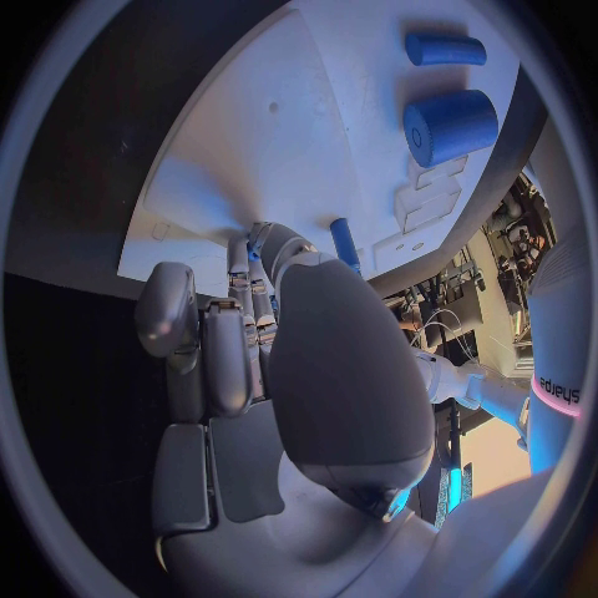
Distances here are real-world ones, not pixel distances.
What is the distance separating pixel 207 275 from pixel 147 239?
83 millimetres

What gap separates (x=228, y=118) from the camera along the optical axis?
58 millimetres

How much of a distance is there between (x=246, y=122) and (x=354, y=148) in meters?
0.069

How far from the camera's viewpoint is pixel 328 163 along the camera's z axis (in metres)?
0.096

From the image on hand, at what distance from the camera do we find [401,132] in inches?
3.04

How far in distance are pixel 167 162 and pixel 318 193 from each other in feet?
0.334

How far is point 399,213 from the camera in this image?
0.147 m

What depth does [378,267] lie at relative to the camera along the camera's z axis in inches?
11.41

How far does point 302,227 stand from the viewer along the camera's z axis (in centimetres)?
14.4

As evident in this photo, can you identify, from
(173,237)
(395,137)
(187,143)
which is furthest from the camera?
(173,237)

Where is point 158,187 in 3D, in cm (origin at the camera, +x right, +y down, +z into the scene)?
(-8.3, -5.4, 7.3)

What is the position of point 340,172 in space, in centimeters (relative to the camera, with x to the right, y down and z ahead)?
(3.3, -7.1, 10.4)

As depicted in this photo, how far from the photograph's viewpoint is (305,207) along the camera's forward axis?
12.6 centimetres

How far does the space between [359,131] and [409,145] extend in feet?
0.122

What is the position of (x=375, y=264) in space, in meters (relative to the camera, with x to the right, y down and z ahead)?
(0.143, -0.047, 0.275)

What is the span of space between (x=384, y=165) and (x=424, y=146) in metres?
0.040

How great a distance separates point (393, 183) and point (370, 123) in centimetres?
6.2

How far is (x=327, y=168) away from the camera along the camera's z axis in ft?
0.326

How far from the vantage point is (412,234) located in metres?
0.193

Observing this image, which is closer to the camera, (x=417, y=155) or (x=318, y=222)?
(x=417, y=155)

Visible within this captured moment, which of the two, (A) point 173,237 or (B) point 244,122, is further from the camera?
(A) point 173,237

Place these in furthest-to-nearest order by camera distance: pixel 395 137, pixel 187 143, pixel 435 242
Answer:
pixel 435 242 → pixel 395 137 → pixel 187 143

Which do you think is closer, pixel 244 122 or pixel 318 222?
pixel 244 122
